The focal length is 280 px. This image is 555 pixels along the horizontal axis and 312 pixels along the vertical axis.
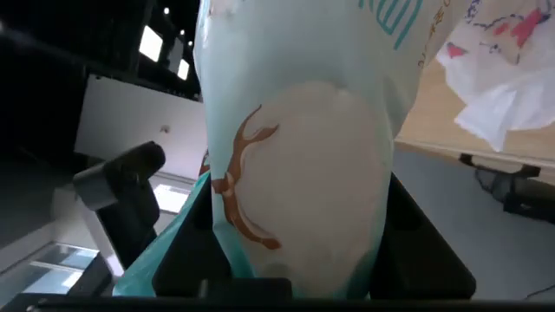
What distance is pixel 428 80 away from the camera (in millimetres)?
459

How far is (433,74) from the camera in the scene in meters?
0.452

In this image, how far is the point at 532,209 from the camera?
104.5 cm

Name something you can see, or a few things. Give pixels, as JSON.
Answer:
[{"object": "tissue pack", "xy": [295, 156]}]

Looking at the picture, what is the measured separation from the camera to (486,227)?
1.184 meters

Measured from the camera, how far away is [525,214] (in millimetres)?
1064
